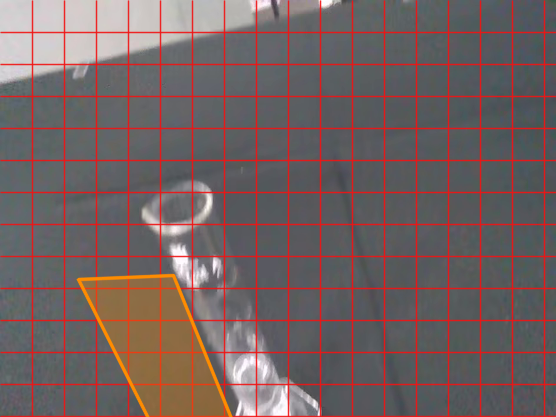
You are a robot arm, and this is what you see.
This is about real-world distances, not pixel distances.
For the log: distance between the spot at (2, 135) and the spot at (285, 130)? roughly 396 mm
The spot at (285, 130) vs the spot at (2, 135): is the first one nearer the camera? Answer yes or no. yes
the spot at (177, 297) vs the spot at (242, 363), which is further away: the spot at (177, 297)
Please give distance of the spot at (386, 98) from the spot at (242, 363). roughly 406 mm
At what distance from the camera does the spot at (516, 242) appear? roughly 425 mm
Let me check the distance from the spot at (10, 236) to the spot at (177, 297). roughly 224 mm
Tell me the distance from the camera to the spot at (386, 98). roughly 606 mm
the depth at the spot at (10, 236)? roughly 557 mm
